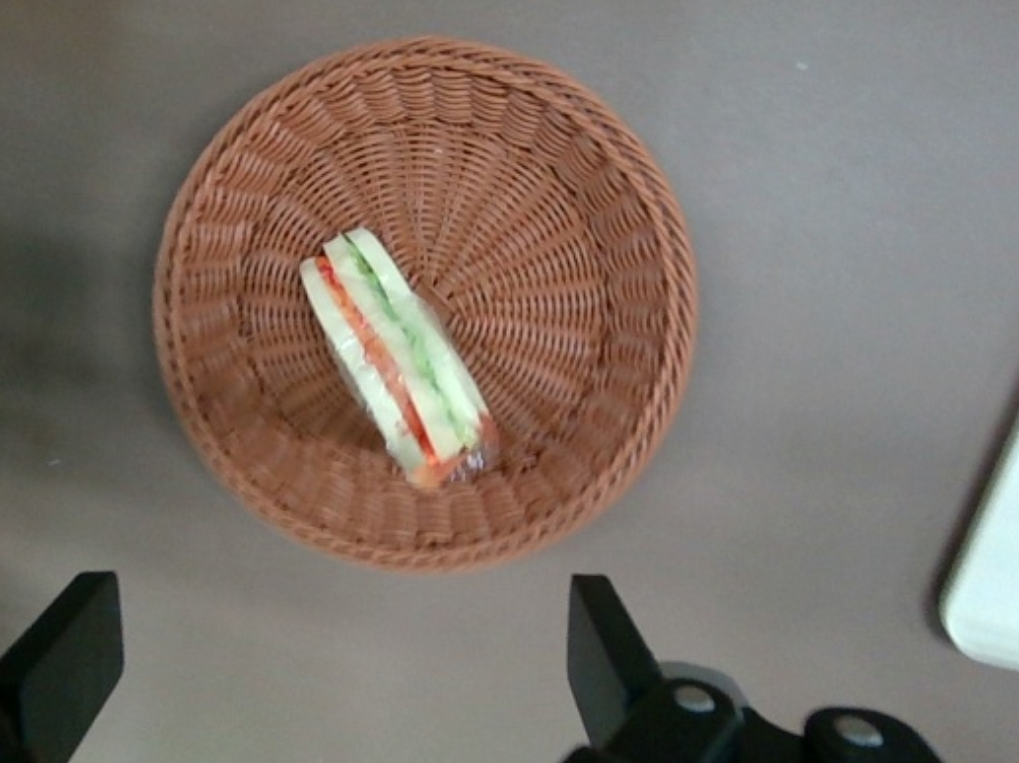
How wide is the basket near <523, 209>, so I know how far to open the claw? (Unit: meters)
0.291 meters
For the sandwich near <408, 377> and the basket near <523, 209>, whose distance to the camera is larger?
The basket
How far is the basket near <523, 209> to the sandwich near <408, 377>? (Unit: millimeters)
132 millimeters
